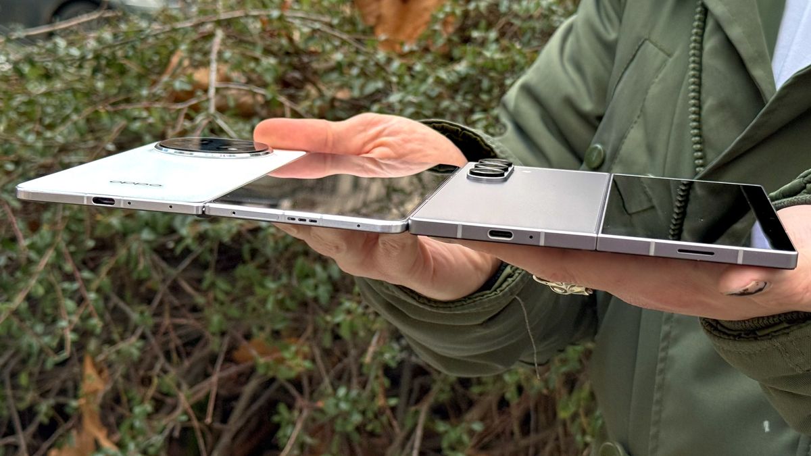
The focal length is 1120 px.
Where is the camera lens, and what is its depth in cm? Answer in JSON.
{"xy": [213, 148], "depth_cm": 48.9}
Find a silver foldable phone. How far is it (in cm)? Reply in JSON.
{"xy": [607, 215], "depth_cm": 39.0}
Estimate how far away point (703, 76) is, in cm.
48.3
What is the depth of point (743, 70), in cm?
47.4
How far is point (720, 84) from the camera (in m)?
0.48
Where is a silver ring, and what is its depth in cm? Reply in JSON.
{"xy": [564, 287], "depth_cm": 40.8}
